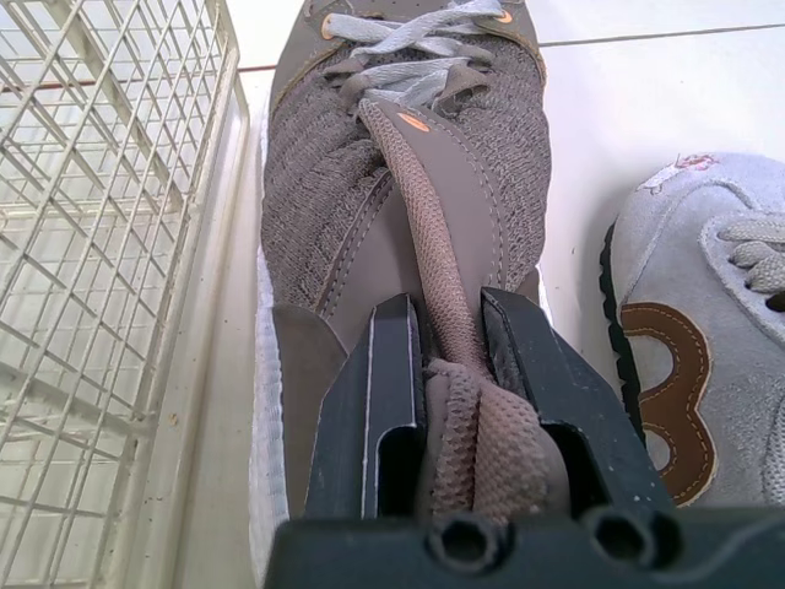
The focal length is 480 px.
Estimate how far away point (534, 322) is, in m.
0.08
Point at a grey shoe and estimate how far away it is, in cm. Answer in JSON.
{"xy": [407, 168], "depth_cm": 10.2}
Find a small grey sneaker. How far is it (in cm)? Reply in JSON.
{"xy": [693, 258], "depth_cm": 12.9}
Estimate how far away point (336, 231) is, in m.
0.11
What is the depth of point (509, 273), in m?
0.11
